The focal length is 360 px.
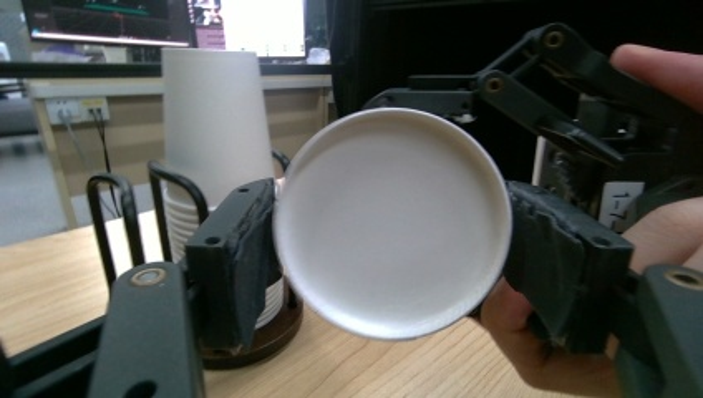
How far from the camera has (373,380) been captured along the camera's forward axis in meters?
0.234

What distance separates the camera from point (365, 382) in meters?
0.232

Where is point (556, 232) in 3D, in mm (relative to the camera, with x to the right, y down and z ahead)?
(45, 8, 77)

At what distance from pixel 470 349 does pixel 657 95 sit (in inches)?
8.13

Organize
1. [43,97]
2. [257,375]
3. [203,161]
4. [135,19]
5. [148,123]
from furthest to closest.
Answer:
[135,19] > [148,123] > [43,97] > [257,375] > [203,161]

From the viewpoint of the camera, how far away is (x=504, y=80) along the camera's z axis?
12.3 centimetres

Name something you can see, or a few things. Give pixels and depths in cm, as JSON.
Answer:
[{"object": "cup", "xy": [393, 224], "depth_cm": 9.0}]

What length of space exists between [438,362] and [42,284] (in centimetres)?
34.1

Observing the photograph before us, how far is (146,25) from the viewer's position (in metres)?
1.616

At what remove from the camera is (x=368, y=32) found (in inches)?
57.12

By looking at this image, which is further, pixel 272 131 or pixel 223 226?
pixel 272 131

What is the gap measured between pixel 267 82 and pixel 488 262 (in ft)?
5.599

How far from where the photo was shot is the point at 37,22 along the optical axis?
134.5cm

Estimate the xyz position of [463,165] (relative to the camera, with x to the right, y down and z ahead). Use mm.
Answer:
(28, -8, 90)

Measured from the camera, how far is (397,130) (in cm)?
9.1

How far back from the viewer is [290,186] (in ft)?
0.298

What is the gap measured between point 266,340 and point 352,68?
4.614 feet

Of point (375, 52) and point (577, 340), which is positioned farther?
point (375, 52)
